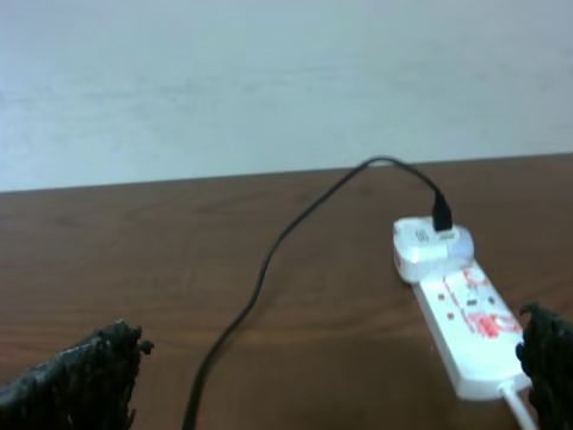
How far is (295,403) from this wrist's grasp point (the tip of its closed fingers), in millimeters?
214

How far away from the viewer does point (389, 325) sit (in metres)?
0.331

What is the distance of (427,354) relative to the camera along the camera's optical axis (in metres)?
0.301

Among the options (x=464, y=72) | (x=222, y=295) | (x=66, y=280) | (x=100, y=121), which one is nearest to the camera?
(x=222, y=295)

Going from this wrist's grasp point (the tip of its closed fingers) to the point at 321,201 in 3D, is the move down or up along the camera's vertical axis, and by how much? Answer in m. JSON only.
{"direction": "up", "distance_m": 0.053}

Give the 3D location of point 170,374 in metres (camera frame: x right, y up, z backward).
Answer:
(-0.092, -0.127, -0.318)

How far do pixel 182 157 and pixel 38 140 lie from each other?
0.214 m

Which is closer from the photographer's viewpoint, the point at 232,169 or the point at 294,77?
the point at 294,77

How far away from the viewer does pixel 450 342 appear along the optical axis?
0.283 metres

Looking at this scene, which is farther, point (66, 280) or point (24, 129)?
point (24, 129)

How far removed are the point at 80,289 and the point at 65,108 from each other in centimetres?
30.5

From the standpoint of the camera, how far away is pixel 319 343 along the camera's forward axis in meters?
0.325

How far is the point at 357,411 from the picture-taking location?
270 millimetres

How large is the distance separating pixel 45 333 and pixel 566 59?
0.734 metres

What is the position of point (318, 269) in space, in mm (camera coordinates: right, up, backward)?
(34, -57, -409)

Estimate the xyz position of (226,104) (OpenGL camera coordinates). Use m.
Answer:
(-0.088, 0.163, -0.580)

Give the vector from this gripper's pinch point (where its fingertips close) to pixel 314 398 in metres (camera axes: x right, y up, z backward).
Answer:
(0.013, -0.100, -0.188)

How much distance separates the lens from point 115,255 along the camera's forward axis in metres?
0.475

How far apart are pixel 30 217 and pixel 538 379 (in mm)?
654

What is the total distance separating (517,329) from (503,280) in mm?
91

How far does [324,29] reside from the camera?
1.718 ft

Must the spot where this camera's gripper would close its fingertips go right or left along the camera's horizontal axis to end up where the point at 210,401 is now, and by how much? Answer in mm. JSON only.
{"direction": "left", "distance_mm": 63}

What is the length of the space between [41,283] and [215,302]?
0.680ft

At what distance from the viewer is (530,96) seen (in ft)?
1.836

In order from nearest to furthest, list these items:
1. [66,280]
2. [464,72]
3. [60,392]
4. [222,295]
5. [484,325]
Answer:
[60,392] < [484,325] < [222,295] < [66,280] < [464,72]

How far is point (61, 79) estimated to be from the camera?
0.569 m

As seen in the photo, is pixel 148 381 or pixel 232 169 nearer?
pixel 148 381
